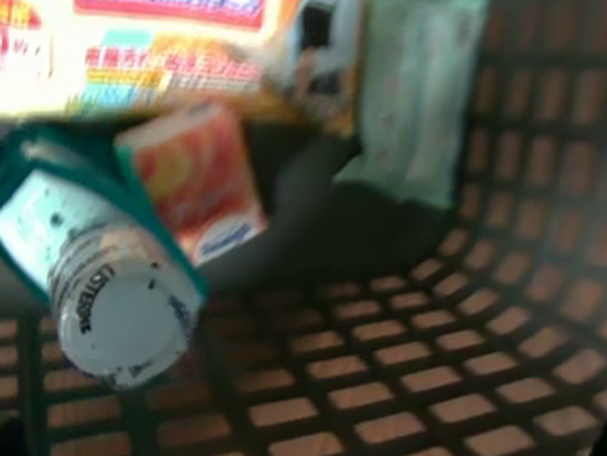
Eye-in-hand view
Compared with the spot at (215, 252), is the spot at (479, 64) farther from the camera?
Options: Yes | No
Yes
How much more distant than the spot at (89, 256) is the spot at (420, 451)?
Options: 4.5 centimeters | 7.7 centimeters | 13.4 centimeters
7.7 centimeters
Guess how far the spot at (273, 362) is from the lens.
Options: 26.3 centimeters | 43.4 centimeters
26.3 centimeters
Report the depth value at the spot at (544, 250).
Options: 64.5 centimeters | 31.2 centimeters
31.2 centimeters
What depth does the camera see the spot at (84, 433) at?
Options: 20.8 centimeters | 11.3 centimeters
20.8 centimeters
what is distance between the spot at (84, 433) and the spot at (479, 64)
Options: 28.2 centimeters | 52.9 centimeters
28.2 centimeters
I need the actual distance from the spot at (215, 252) to the spot at (544, 250), not the on-screen one.
Options: 17.4 centimeters | 4.3 centimeters | 8.6 centimeters
17.4 centimeters
